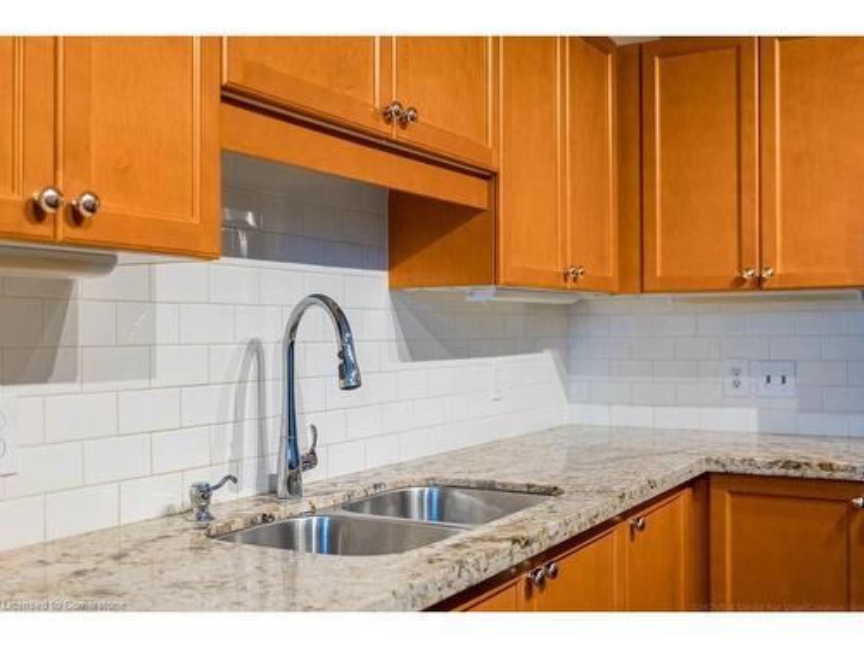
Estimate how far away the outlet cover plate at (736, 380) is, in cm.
333.0
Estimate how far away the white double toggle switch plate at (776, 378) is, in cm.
326.0
